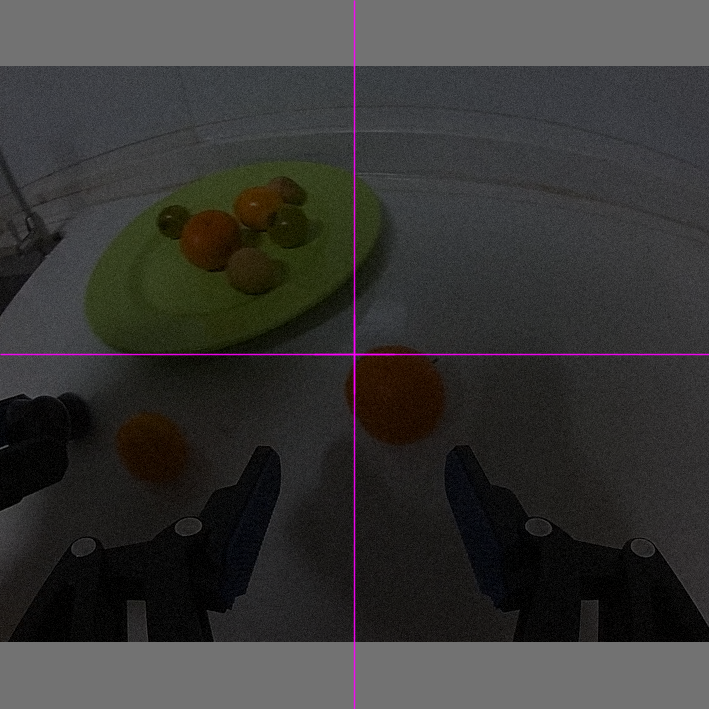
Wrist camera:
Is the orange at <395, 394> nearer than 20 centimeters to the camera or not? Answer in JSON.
{"answer": true}
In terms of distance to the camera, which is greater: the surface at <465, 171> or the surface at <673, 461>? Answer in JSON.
{"answer": "surface at <465, 171>"}
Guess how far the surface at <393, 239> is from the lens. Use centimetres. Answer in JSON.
{"answer_cm": 25.0}
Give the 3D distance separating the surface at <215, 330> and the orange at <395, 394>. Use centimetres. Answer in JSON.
{"answer_cm": 10.5}
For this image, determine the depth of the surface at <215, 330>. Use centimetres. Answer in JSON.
{"answer_cm": 18.8}
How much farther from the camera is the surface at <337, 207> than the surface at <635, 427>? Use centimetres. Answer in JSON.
{"answer_cm": 10.7}
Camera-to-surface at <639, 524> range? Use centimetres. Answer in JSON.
{"answer_cm": 11.8}
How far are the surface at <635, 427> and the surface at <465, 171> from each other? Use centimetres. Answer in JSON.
{"answer_cm": 24.8}
